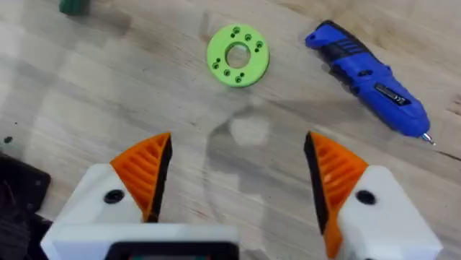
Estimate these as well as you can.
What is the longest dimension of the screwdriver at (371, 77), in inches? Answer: 8.0 inches
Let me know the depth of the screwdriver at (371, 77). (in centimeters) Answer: 34.2 centimeters
